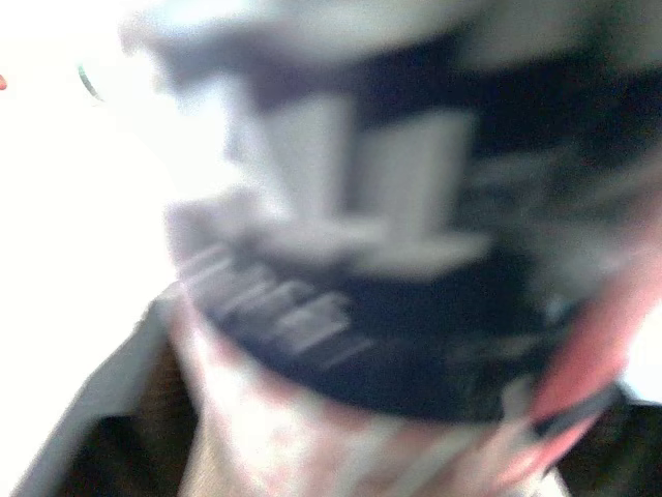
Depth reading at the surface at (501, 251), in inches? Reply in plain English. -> Seen from the camera, the surface at (501, 251) lies at a depth of 1.4 inches.
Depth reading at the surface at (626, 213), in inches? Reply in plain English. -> The distance between the lens and the surface at (626, 213) is 1.4 inches.
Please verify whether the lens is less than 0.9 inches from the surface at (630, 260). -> No.
